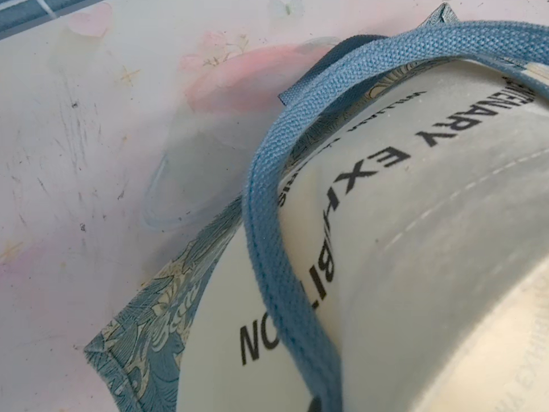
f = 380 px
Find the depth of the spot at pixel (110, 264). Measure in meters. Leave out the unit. 0.388
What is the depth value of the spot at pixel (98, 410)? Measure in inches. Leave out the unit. 13.8
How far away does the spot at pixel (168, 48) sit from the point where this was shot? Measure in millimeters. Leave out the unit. 462
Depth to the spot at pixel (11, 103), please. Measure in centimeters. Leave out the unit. 46.9
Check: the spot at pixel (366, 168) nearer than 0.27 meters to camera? Yes.
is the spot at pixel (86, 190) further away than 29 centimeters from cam Yes.
